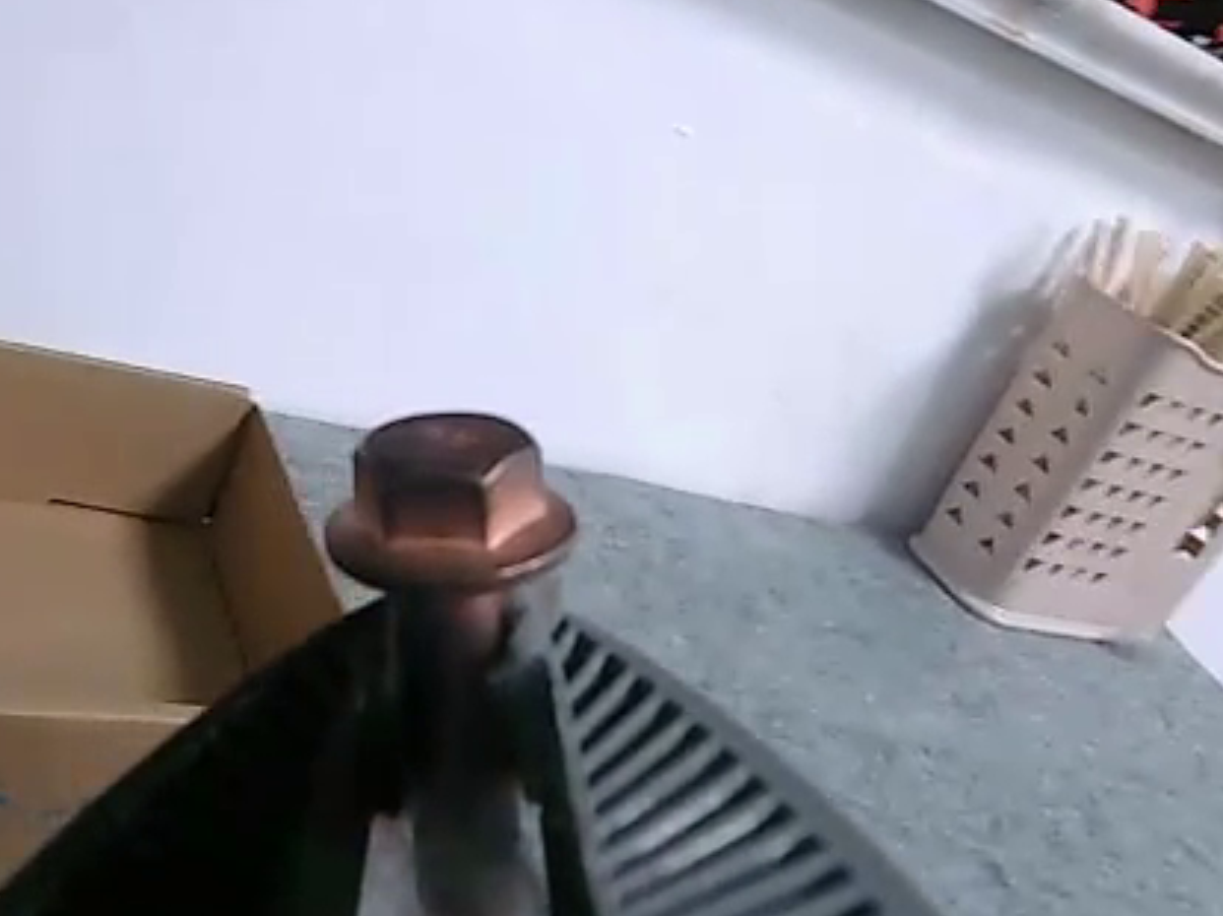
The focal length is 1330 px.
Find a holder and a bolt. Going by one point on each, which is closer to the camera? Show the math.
Holder: at (1118, 462), depth ≈ 62.0 cm
Bolt: at (456, 503), depth ≈ 10.4 cm
Comparison: 10.4 < 62.0
Closer to the camera: bolt
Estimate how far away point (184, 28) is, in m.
0.43
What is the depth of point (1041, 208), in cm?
61.5
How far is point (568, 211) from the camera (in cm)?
52.5
